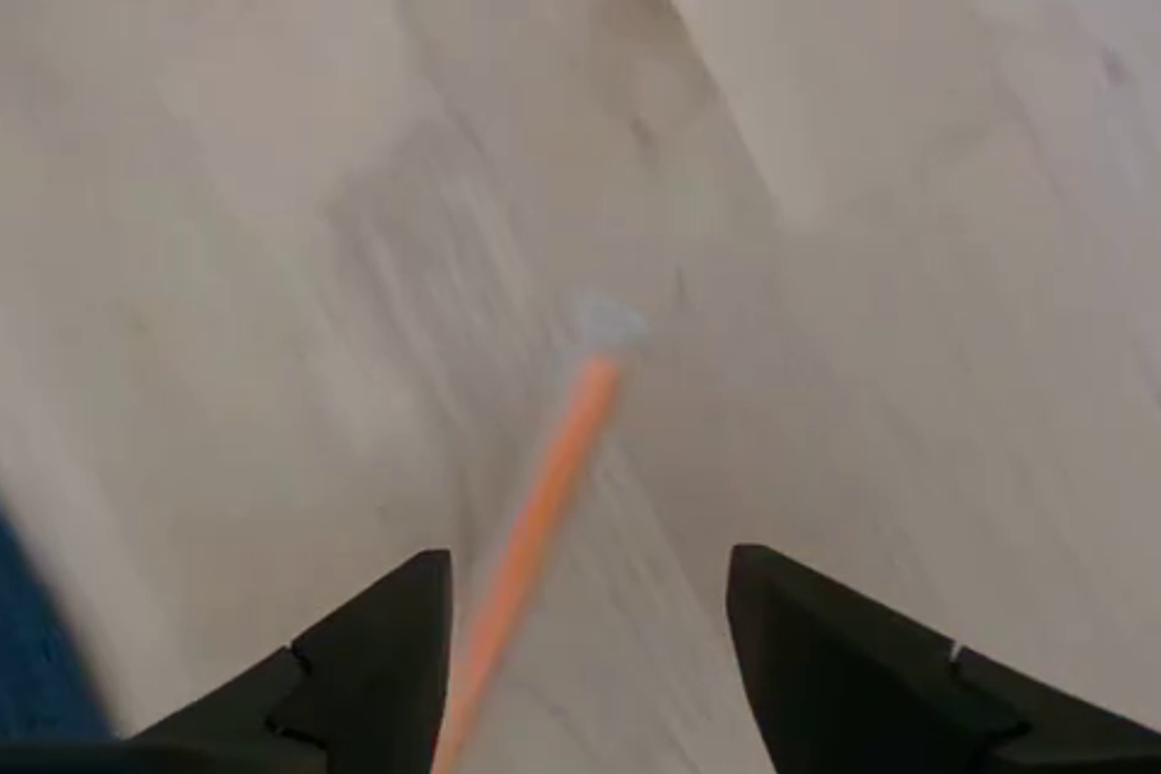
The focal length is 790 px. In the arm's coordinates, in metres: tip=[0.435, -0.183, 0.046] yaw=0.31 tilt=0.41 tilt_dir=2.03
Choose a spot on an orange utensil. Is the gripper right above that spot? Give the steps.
Orange utensil: at (534, 526)
Where the gripper would land: (581, 550)
Error right in the picture ≈ -0.009 m
Error up in the picture ≈ 0.005 m
Picture right, in the arm's axes = (cos(yaw), sin(yaw)) = (cos(0.31), sin(0.31)) = (0.952, 0.305)
Picture up, in the arm's axes = (-sin(yaw), cos(yaw)) = (-0.305, 0.952)
Move = error right × picture right + error up × picture up = -0.009 × (0.952, 0.305) + 0.005 × (-0.305, 0.952) = (-0.010, 0.002) m
New position = tip + move = (0.435, -0.183) + (-0.010, 0.002) = (0.425, -0.181) m
Length of the move = √((-0.010)² + 0.002²) = 0.010 m
Lined up (within 0.02 m)? 0.010 < 0.02, so yes
